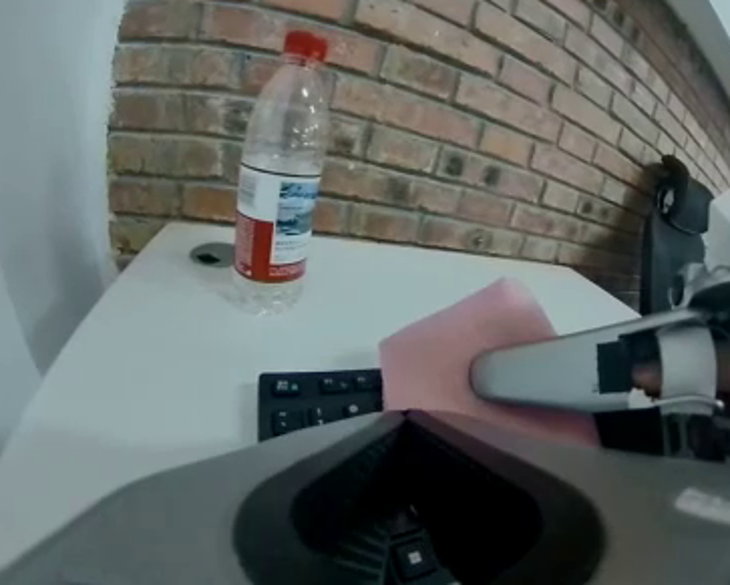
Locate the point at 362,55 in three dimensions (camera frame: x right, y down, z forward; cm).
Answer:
(-0.9, -31.7, 34.0)

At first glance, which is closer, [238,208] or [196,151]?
[238,208]

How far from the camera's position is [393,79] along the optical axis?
0.36 metres

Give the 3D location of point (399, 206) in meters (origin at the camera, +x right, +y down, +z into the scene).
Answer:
(0.053, -0.137, 0.466)

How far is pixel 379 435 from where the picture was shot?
0.09 meters

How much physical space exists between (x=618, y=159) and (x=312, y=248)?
0.69 meters

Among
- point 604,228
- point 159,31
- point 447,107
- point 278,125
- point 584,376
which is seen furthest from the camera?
point 604,228

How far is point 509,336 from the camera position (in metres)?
0.15

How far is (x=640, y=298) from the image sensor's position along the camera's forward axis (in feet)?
1.65

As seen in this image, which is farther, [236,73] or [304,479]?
[236,73]

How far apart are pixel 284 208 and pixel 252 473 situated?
0.615 ft

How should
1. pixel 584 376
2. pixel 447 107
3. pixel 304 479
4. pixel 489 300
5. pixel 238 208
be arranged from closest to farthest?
pixel 304 479
pixel 584 376
pixel 489 300
pixel 238 208
pixel 447 107

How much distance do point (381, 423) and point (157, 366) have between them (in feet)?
0.58

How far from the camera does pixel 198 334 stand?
0.23 metres

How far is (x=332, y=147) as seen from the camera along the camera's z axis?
0.40 m

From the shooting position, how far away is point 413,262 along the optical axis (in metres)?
0.45

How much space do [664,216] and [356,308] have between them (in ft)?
2.41

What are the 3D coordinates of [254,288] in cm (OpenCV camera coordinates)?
(-9.4, -0.3, 25.3)

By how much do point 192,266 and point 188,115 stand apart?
204mm

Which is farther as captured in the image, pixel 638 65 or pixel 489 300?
pixel 638 65

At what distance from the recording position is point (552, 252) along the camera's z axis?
598 millimetres

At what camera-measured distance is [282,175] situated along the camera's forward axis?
20.8 centimetres

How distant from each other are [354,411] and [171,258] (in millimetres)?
279
